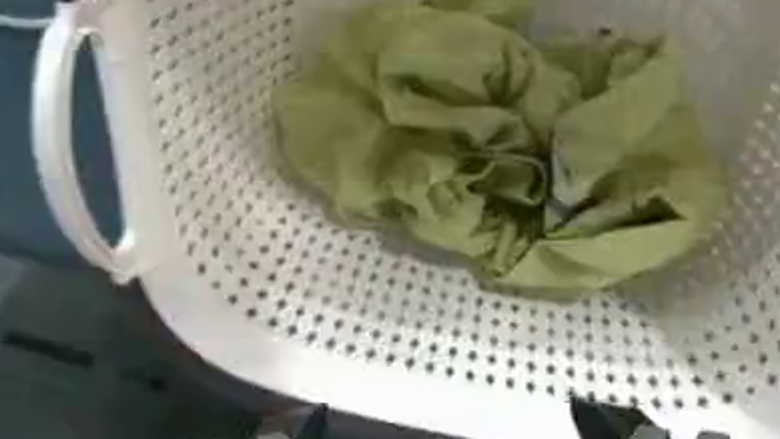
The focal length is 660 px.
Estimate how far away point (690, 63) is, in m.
0.477
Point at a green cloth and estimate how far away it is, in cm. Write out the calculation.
Pixel: (520, 149)
Opposite edges: (331, 35), (697, 240)
Span in the image = √((697 - 331)² + (240 - 35)²) = 420 px
Actual span ≈ 30.4 cm
Depth = focal length × actual span / span in the image = 660 × 30.4 / 420 = 47.8 cm
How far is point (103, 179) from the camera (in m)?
0.607
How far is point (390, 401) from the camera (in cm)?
39.4
